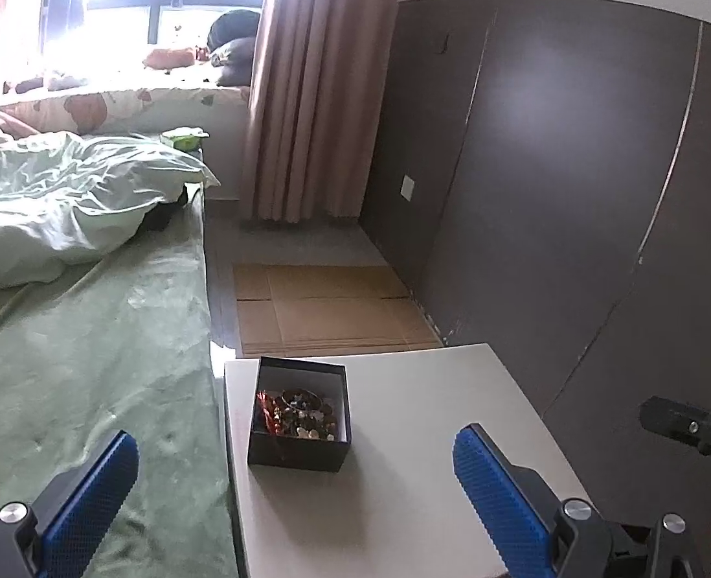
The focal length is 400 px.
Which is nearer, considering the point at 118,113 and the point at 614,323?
the point at 614,323

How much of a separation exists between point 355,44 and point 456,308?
1199mm

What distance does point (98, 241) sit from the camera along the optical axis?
25.04 inches

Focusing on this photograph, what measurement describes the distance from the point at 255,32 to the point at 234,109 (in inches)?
17.82

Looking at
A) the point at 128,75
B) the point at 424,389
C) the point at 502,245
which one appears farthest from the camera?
the point at 128,75

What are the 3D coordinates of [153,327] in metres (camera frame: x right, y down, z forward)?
(-0.299, 0.056, 0.538)

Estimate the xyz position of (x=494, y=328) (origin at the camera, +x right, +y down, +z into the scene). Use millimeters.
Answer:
(423, 114, 1152)

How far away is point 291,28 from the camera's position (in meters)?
1.364

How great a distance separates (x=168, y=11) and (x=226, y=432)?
2.683m

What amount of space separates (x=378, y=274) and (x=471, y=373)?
1133 millimetres

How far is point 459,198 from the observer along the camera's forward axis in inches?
51.27

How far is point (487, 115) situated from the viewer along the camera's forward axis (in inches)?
44.24

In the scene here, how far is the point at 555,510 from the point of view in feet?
0.241

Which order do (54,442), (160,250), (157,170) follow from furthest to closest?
(157,170) → (160,250) → (54,442)

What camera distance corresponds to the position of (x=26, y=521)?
49 mm

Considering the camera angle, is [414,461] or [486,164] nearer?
[414,461]

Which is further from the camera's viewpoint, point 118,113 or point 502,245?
point 118,113

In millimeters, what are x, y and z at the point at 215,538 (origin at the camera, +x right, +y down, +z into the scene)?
(-127, 241, 311)

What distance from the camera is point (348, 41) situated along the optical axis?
4.929ft

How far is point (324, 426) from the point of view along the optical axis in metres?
0.436

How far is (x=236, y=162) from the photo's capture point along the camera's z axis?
1754 millimetres

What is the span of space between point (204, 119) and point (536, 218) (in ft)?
4.649

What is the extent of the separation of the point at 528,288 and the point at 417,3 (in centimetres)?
128.2
